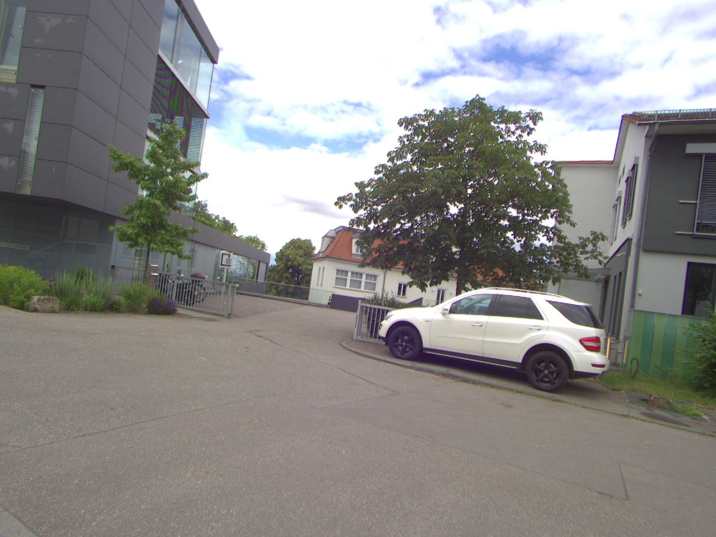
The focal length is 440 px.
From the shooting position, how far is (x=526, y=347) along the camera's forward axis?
848cm

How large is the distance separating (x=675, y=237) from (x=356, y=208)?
395 inches

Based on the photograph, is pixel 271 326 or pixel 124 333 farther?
pixel 271 326

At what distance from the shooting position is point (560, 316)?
27.8ft

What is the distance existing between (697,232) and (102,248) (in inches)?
793

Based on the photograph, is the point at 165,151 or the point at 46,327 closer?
the point at 46,327

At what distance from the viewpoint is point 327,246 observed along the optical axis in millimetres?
42698

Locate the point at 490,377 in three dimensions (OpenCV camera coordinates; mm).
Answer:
(2627, 2087, 8800)

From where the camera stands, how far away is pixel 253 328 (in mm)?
12534

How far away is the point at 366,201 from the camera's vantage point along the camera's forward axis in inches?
547

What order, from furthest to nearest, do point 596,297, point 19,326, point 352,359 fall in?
point 596,297, point 352,359, point 19,326

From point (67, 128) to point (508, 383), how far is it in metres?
13.8

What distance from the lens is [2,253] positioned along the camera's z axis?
16.2m

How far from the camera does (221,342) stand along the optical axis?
355 inches

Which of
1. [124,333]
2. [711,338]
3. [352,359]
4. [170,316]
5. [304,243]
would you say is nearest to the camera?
[124,333]

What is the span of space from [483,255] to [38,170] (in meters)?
13.4

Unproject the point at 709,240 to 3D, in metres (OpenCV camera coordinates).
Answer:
(10.71, -0.80, 13.81)

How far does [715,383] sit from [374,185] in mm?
9072

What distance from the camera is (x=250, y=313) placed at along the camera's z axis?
17.7 metres

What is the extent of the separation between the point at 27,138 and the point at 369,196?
10.5 meters

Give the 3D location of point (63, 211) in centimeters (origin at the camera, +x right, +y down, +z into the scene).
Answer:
(-1107, -204, 1632)

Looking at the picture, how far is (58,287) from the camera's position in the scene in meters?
11.3

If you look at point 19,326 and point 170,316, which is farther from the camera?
point 170,316
